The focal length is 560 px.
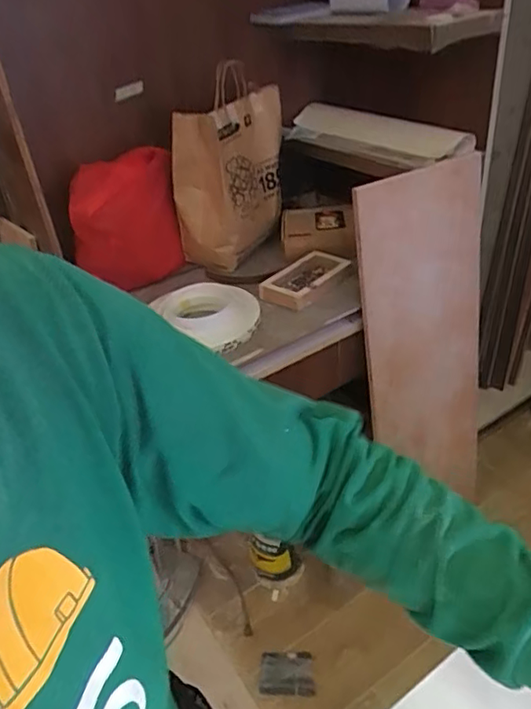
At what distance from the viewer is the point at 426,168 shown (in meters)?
1.289

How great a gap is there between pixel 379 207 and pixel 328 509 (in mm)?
971

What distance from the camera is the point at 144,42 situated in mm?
1370

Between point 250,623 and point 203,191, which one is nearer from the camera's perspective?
point 203,191

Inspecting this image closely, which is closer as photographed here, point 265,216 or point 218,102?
point 218,102

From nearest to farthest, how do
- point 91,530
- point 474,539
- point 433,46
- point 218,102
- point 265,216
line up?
point 91,530
point 474,539
point 433,46
point 218,102
point 265,216

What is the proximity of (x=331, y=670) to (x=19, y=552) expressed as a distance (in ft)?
4.627

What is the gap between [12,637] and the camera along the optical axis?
0.220m

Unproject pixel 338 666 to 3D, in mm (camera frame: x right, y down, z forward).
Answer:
(183, 786, 1421)

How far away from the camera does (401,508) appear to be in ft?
1.213

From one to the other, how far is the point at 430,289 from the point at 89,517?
129.1 cm

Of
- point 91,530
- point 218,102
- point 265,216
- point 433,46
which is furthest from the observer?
point 265,216

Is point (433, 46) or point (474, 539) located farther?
point (433, 46)

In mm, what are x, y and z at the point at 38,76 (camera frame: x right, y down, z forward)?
(-620, -758, 1535)

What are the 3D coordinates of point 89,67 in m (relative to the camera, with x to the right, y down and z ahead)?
(-0.457, -0.747, 1.463)

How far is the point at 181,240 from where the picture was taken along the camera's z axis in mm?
1505

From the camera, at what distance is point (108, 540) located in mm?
275

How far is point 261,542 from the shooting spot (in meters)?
1.582

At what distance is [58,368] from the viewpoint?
26.0cm

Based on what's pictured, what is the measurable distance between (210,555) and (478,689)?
1.322 meters

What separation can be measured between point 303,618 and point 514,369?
1.241 metres

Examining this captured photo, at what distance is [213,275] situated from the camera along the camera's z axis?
152.8cm

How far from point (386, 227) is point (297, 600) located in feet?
3.436
